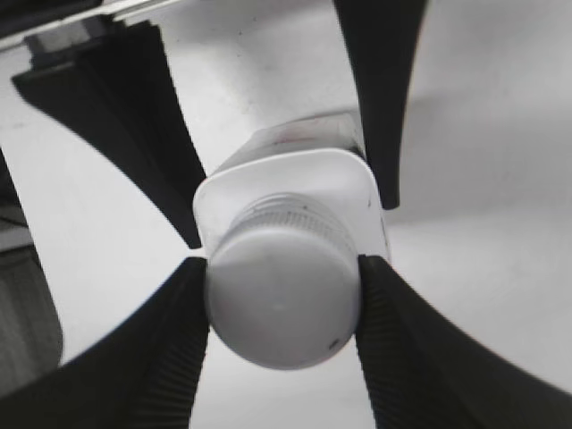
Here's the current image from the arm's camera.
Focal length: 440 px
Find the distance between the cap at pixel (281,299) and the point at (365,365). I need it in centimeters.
2.9 cm

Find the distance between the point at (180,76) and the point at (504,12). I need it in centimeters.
14.9 cm

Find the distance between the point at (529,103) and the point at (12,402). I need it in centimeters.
20.9 cm

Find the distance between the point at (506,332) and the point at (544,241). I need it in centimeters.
5.0 cm

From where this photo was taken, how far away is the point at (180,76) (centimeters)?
21.8 cm

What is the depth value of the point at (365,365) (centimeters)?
10.9 cm

